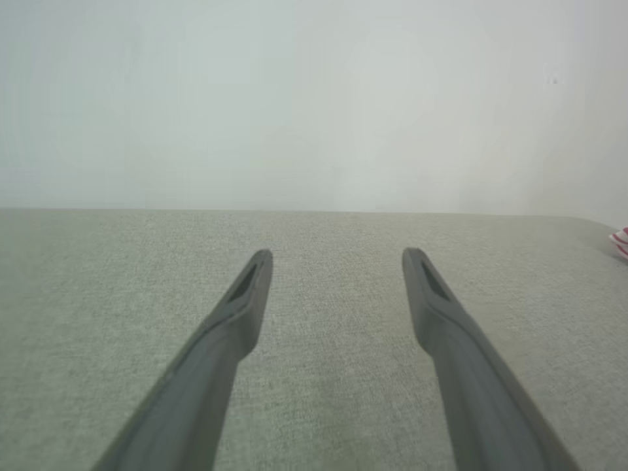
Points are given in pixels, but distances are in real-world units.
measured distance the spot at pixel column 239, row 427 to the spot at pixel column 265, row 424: 1.1 cm
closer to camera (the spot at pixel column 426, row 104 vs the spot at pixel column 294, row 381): the spot at pixel column 294, row 381
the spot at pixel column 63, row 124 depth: 39.1 cm
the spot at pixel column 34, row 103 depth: 37.3 cm
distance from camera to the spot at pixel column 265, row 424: 12.8 cm
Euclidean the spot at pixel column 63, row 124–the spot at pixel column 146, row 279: 32.0 cm
